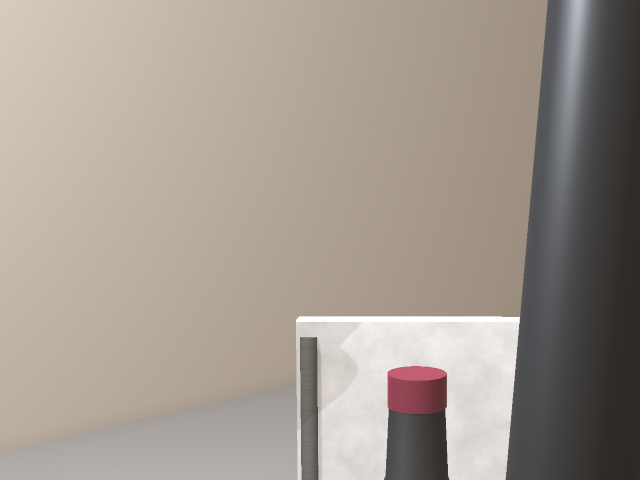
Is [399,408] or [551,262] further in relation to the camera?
[399,408]

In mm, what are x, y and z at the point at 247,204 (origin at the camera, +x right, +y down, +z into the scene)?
(-271, -133, 4710)

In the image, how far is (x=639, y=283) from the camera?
431mm

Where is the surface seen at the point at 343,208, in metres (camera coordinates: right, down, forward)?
(0.094, -0.126, 5.045)

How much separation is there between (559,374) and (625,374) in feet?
0.07

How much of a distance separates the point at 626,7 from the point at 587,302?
0.327 feet

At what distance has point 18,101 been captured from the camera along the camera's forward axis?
13.229ft

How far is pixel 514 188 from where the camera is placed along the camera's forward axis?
5758mm

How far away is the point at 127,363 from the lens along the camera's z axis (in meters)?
4.42

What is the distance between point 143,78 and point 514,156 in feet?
6.73

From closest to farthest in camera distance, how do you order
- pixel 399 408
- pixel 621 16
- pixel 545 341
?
pixel 621 16 < pixel 545 341 < pixel 399 408

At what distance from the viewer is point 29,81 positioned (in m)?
4.05

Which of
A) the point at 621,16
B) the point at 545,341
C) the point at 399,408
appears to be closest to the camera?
the point at 621,16

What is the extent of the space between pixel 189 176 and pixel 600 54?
4.14 meters

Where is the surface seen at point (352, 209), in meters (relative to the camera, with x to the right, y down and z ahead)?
(0.131, -0.123, 5.079)

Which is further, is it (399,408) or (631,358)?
(399,408)

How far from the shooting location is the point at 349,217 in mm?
5072

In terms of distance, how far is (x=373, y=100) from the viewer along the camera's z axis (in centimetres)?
509.8

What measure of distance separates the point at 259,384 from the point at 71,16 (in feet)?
5.19

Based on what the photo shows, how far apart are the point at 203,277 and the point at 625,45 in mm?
4228

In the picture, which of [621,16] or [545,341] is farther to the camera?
[545,341]

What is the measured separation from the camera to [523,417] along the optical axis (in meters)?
0.45

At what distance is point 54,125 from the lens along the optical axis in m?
4.13
